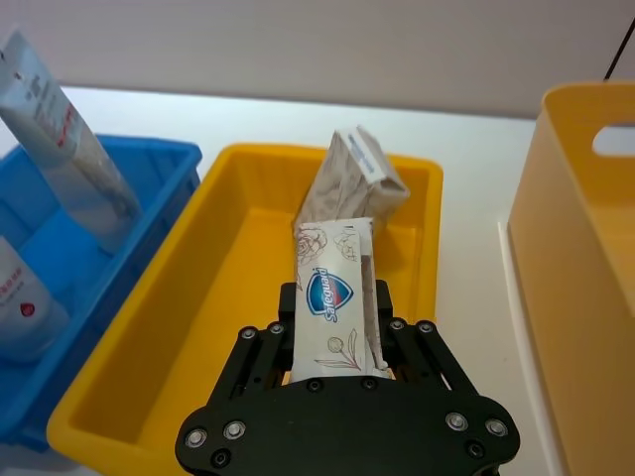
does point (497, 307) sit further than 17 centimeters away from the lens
yep
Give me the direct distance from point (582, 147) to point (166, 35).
Point (582, 147) and point (166, 35) sit about 47.3 centimeters from each other.
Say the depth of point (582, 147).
Measured from the camera, point (582, 147) is 30.7 centimeters away.
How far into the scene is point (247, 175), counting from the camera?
Point (247, 175) is at a depth of 34.1 centimeters.
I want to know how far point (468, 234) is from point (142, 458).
The direct distance between point (468, 234) and point (142, 458) works out to 29.2 centimeters.
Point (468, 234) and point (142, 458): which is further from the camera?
Of point (468, 234) and point (142, 458), the one sitting further away is point (468, 234).
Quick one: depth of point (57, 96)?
Point (57, 96) has a depth from the camera of 24.7 centimeters.
